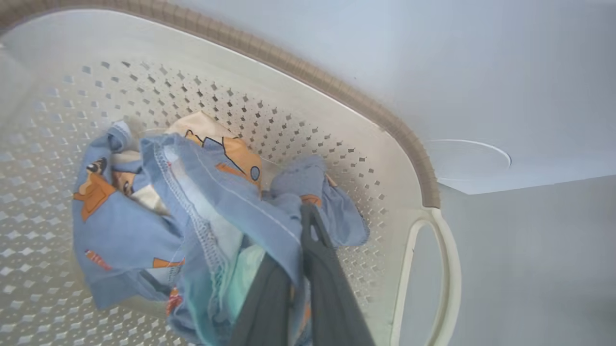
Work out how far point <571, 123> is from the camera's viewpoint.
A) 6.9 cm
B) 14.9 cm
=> B)
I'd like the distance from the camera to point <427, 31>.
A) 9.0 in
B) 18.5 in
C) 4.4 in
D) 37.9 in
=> C)
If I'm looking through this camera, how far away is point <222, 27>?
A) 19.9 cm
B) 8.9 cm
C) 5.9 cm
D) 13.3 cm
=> D)
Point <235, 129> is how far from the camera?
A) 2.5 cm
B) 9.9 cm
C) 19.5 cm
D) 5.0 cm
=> C)
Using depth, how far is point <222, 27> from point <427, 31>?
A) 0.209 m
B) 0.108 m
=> B)
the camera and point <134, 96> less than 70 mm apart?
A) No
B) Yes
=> A)
